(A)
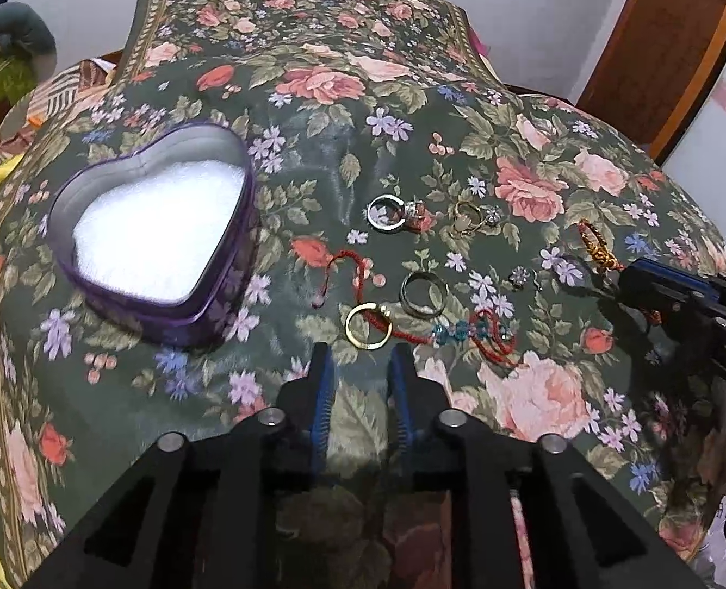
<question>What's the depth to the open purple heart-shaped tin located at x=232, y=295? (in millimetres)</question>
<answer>123</answer>
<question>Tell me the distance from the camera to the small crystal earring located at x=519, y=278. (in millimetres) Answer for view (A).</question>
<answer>164</answer>
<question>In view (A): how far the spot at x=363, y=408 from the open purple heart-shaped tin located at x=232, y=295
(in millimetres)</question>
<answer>65</answer>
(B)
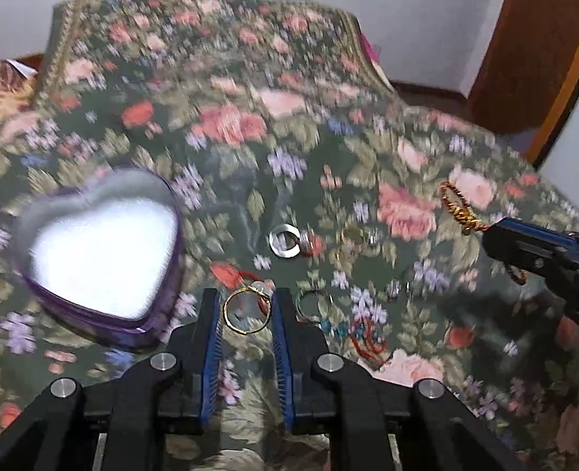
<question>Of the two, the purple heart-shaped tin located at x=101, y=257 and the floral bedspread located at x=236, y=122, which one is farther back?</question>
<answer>floral bedspread</answer>
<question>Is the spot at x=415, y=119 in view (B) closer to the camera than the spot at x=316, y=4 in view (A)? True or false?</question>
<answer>true</answer>
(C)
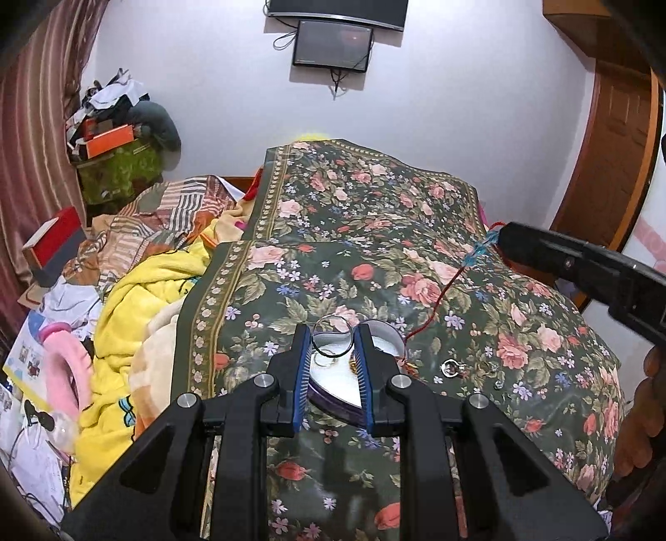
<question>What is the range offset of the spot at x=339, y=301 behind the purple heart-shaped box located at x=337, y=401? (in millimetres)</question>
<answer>113</answer>
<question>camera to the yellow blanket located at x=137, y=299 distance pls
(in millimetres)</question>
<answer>293</answer>
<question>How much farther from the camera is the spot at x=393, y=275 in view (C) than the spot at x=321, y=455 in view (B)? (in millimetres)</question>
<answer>179</answer>
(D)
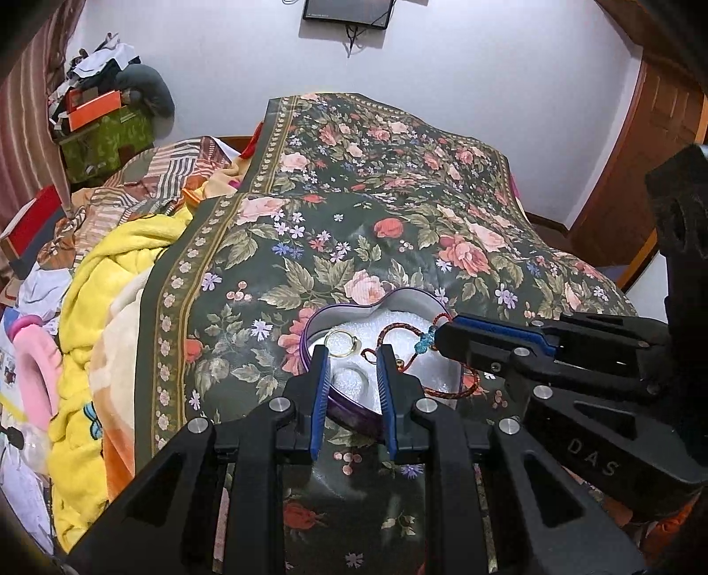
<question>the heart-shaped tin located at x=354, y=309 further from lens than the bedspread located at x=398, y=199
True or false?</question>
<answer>false</answer>
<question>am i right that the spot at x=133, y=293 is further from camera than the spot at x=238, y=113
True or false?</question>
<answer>false</answer>
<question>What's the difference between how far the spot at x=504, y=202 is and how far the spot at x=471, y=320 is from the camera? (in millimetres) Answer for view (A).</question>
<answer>47</answer>
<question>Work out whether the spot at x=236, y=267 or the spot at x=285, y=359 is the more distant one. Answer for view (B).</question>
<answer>spot at x=236, y=267</answer>
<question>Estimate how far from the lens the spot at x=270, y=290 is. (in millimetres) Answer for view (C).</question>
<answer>284</answer>
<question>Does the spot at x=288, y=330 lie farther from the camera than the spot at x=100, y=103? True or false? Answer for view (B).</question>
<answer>false</answer>
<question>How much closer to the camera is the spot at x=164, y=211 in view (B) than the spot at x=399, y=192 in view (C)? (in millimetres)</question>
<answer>527</answer>
